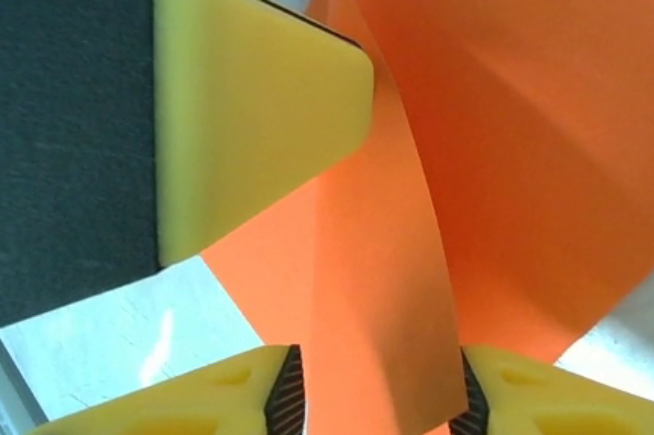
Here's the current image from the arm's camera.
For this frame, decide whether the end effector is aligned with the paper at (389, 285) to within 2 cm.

Yes

